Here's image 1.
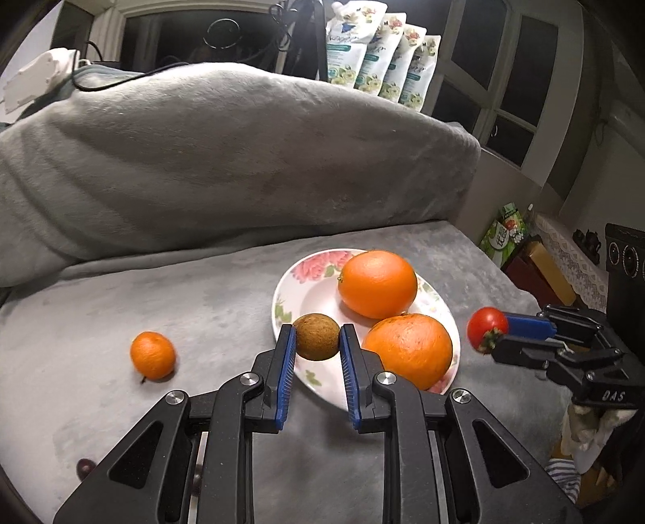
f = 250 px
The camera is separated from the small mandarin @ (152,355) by 0.140 m.
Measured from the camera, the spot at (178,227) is 0.226 m away.
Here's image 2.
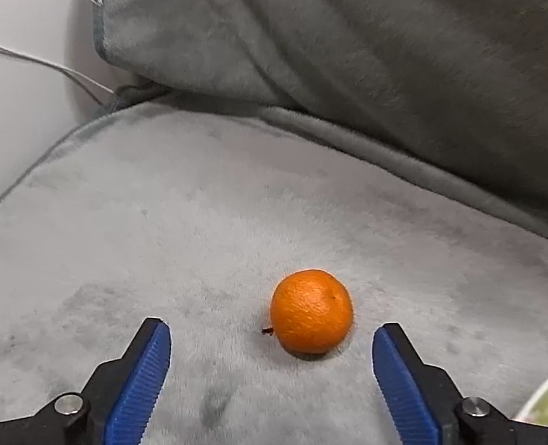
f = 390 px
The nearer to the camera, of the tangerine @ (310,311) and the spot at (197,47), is the tangerine @ (310,311).
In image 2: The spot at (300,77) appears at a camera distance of 0.254 m.
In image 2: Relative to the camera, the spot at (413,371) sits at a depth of 0.087 m.
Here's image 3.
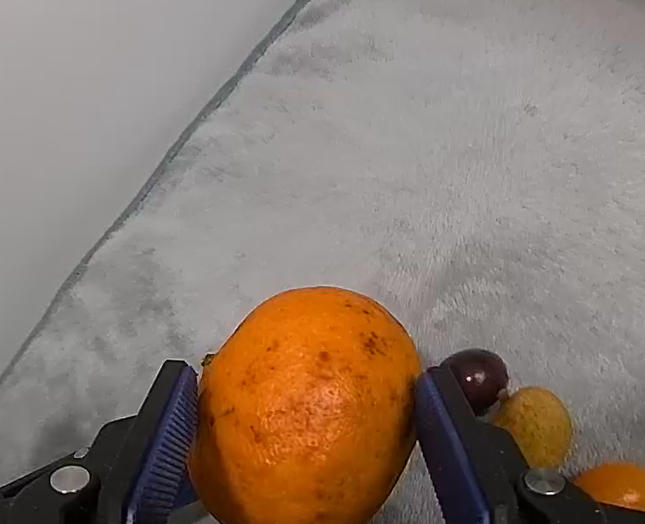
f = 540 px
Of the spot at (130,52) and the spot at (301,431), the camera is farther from the spot at (130,52).
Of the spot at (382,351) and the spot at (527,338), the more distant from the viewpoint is the spot at (527,338).
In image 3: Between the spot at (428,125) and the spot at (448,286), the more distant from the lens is the spot at (428,125).
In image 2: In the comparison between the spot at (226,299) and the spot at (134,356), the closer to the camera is the spot at (134,356).
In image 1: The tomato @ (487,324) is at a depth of 0.124 m.
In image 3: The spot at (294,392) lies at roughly 0.111 m from the camera.
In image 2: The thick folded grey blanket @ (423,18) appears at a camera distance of 0.163 m.
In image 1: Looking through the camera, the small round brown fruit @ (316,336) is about 0.120 m away.
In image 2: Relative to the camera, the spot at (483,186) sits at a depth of 0.219 m.
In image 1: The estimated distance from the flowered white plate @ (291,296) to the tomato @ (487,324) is 0.157 m.
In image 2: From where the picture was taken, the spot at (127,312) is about 0.200 m away.
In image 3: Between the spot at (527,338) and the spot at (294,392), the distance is 0.090 m.
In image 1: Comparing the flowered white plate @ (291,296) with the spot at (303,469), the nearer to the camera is the spot at (303,469).
